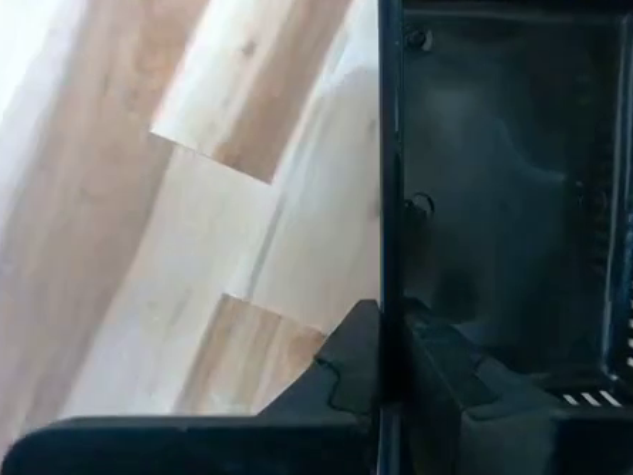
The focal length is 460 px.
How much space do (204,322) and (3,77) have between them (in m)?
0.105

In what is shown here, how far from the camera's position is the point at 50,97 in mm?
159

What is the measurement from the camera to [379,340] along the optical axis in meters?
0.082

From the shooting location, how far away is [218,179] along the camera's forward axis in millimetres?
160

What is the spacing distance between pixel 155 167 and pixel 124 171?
0.010 meters

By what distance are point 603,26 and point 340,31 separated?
0.331 feet

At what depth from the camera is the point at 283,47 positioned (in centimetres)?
16.3

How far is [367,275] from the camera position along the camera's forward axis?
6.33 inches

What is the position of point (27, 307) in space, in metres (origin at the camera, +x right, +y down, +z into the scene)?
(-0.094, 0.023, 0.156)

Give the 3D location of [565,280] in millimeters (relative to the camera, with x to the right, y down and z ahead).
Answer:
(95, 17, 169)

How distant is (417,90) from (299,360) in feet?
0.342

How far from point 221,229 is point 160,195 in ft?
0.077

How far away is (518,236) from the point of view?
168 mm

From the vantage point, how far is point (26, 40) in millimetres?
160

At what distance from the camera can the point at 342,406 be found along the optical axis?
59mm

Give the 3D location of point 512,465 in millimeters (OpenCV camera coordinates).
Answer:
(20, 23, 45)

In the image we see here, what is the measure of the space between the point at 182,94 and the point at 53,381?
0.343 ft

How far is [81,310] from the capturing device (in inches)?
6.17
